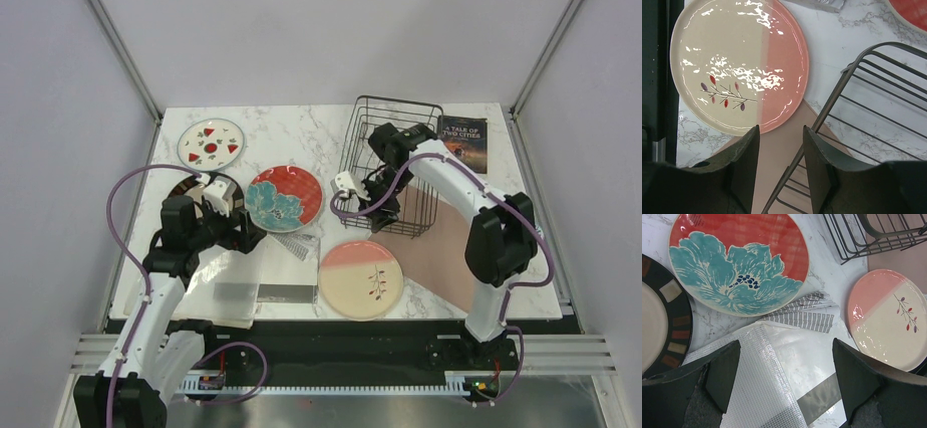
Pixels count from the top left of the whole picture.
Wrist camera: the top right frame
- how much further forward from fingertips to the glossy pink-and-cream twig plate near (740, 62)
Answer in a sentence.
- Looking down the gripper's axis, the fingertips are behind the glossy pink-and-cream twig plate near (740, 62) by 13.4 centimeters.
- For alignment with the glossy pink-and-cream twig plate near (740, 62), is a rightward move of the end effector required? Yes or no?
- no
